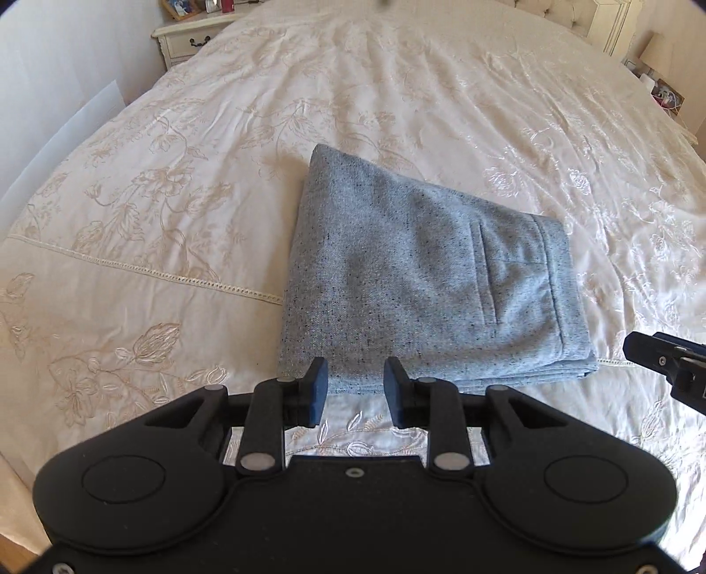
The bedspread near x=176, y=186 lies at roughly 36.2 centimetres from the camera.
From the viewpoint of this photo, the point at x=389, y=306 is 26.9 centimetres away.
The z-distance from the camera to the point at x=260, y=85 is 50.4 centimetres.
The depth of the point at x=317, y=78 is 52.6 centimetres.
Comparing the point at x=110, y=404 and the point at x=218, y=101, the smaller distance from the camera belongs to the point at x=110, y=404.
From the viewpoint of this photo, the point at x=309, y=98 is 48.0 centimetres away.
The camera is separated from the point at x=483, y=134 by 46.4 centimetres.
